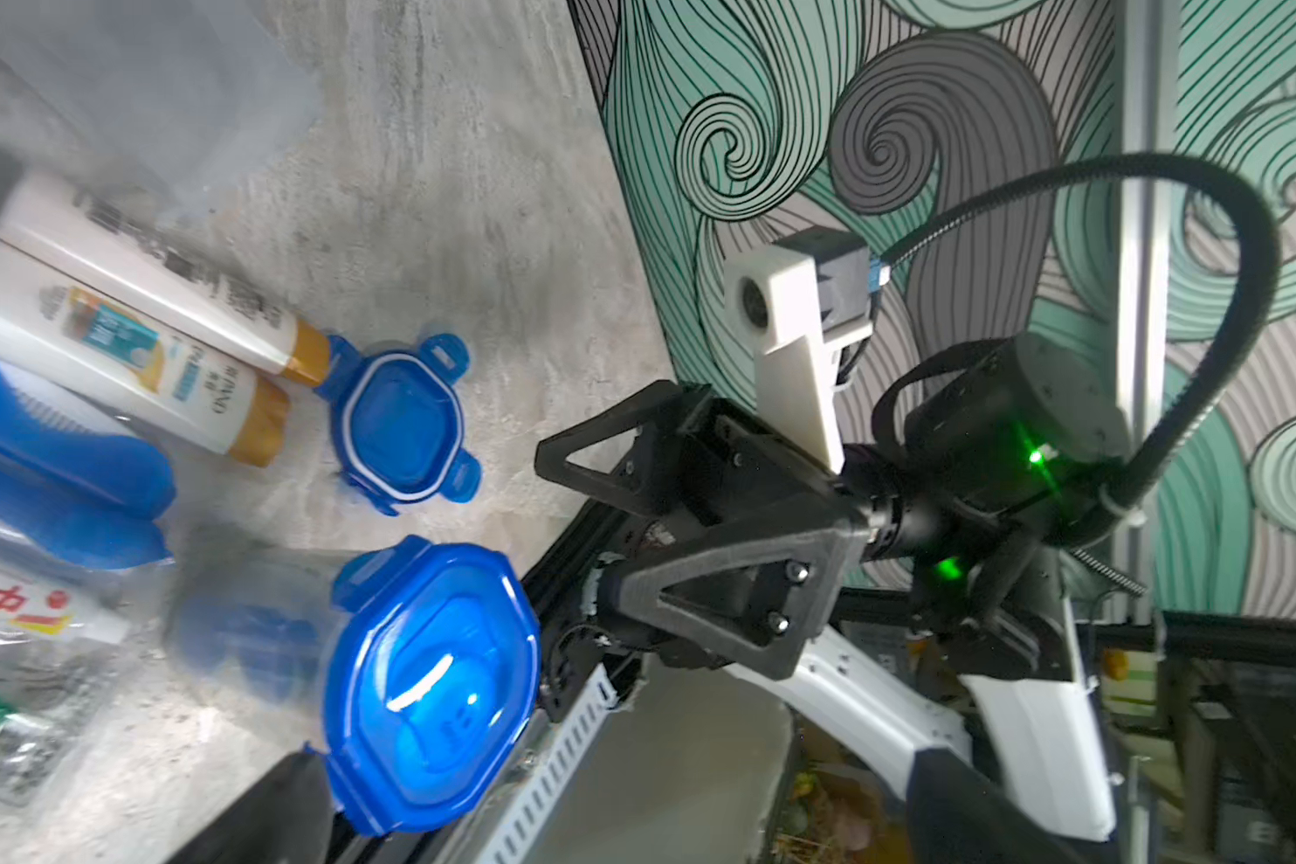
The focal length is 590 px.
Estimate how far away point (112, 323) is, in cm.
23.0
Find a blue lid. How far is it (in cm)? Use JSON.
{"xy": [396, 411], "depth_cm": 34.9}
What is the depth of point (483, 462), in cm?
41.0
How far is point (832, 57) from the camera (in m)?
0.52
